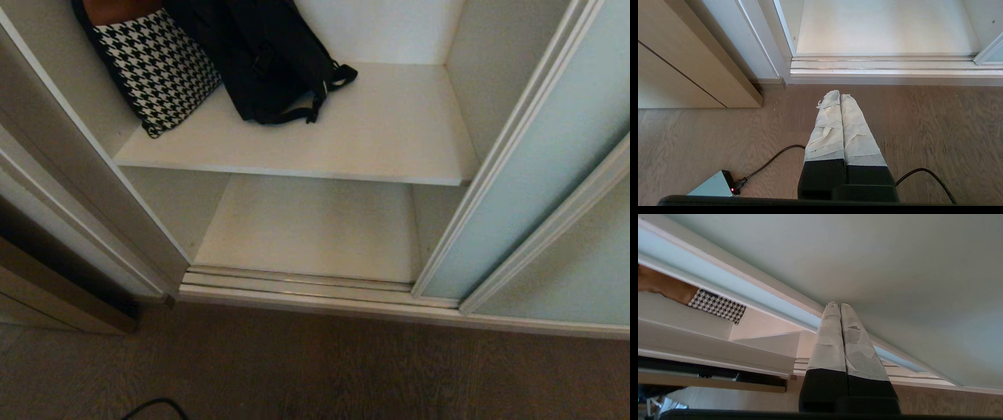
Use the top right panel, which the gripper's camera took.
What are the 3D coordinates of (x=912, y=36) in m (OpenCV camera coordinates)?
(0.409, -0.310, 0.829)

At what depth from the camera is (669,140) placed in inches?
30.60

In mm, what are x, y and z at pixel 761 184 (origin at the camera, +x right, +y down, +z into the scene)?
(-219, 288, 678)

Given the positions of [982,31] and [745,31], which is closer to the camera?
[745,31]

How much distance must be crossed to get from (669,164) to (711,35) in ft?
1.93

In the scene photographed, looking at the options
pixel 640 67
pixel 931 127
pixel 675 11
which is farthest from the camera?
pixel 931 127

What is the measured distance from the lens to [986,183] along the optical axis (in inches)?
24.87

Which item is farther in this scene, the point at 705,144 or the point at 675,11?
the point at 705,144

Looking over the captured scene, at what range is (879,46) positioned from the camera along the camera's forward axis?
819mm

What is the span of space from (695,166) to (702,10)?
572mm

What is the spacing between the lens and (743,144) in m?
0.75

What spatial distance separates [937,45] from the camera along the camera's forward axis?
2.617ft

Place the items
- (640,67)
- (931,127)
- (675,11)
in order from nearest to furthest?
(675,11), (640,67), (931,127)

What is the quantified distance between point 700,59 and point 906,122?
738 mm

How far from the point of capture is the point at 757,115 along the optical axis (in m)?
0.80

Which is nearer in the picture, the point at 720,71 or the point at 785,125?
the point at 720,71

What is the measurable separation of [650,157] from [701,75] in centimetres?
48.2

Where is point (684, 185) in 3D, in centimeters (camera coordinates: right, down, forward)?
(-51.5, 30.2, 69.3)

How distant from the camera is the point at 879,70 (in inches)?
30.41

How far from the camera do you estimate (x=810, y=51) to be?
2.739 ft

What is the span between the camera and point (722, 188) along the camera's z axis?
625 mm

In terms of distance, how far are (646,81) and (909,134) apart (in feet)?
3.11

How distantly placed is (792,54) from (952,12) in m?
0.78
